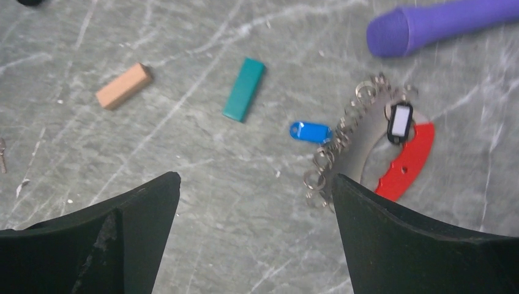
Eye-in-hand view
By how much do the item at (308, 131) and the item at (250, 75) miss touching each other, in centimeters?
5.6
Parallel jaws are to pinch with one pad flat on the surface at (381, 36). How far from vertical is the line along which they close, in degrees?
56
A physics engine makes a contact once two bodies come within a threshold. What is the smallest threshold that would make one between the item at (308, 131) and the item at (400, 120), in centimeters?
6.0
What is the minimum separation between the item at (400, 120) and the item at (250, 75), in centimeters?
15.1
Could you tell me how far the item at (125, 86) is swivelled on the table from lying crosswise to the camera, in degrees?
31
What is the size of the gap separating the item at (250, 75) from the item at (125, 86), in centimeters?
11.0
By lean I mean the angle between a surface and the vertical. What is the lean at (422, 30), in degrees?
58
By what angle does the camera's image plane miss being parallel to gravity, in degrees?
79
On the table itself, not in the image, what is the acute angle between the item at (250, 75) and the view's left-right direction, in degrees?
67
